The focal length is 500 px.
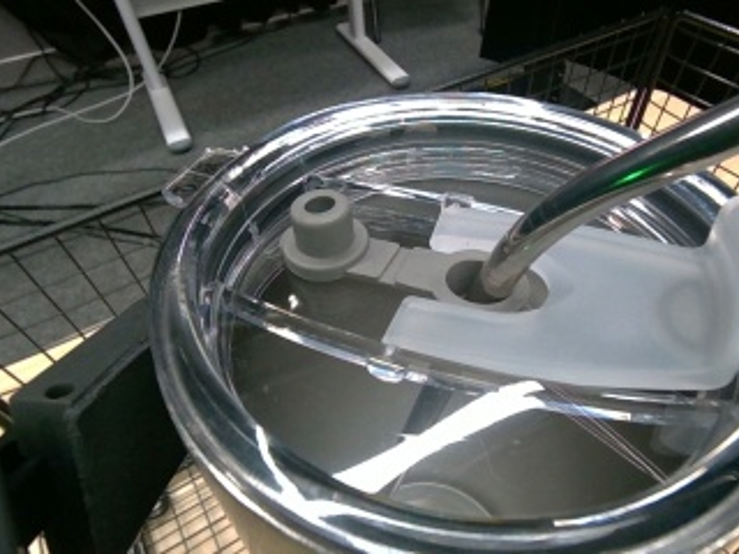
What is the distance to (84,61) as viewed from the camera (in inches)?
71.96

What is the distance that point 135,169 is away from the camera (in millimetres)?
1520

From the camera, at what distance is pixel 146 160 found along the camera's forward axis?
1.551 m

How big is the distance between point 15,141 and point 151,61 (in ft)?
1.582

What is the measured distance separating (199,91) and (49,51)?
0.560m

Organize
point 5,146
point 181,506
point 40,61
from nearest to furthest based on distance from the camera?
1. point 181,506
2. point 5,146
3. point 40,61

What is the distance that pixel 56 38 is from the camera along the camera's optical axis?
1754 mm

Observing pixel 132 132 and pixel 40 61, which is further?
pixel 40 61

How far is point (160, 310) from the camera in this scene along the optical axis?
7.7 centimetres

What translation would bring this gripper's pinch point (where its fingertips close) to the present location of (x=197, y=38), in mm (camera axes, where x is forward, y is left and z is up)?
(1860, 675, 925)

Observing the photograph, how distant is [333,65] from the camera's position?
6.188 ft

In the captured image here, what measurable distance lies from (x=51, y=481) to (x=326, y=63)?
2023mm

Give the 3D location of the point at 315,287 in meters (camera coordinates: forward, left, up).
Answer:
(0.095, 0.010, -0.002)

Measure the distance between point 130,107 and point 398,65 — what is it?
0.926 metres

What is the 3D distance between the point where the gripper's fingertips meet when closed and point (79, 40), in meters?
2.083

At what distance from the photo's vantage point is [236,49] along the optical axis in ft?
6.535

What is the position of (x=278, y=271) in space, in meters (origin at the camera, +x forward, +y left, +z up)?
(0.100, 0.018, 0.001)

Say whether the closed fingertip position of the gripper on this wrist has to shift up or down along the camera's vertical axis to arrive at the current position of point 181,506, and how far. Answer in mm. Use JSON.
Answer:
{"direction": "down", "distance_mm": 107}

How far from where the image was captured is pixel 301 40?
6.654 feet

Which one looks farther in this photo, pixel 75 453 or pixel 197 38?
pixel 197 38

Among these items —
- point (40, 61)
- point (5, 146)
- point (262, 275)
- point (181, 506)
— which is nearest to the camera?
point (262, 275)

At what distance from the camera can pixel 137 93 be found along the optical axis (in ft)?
5.882

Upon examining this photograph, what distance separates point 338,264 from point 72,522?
54 mm

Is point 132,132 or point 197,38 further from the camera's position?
point 197,38

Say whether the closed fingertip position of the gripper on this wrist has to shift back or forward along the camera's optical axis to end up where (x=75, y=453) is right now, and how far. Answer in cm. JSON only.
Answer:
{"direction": "back", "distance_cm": 5.0}

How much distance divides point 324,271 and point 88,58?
2.122 metres

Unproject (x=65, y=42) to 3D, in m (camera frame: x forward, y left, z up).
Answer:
(1.770, 1.023, 0.793)
